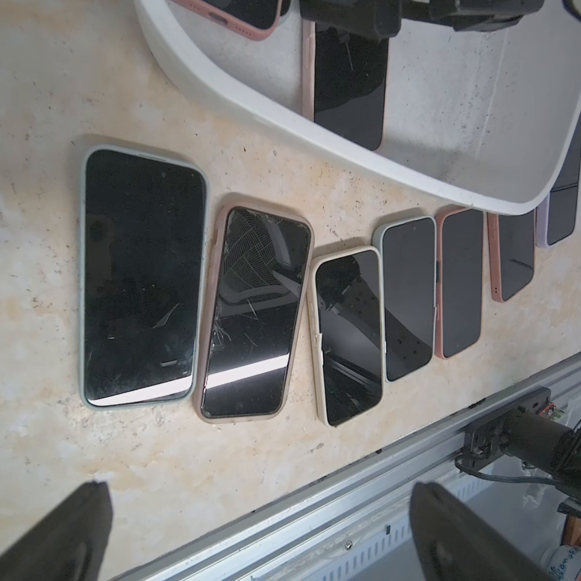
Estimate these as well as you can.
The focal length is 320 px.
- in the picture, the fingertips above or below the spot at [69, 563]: above
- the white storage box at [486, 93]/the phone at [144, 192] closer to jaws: phone
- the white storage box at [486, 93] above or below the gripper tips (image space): above
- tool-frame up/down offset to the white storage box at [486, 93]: up by 11.7 cm
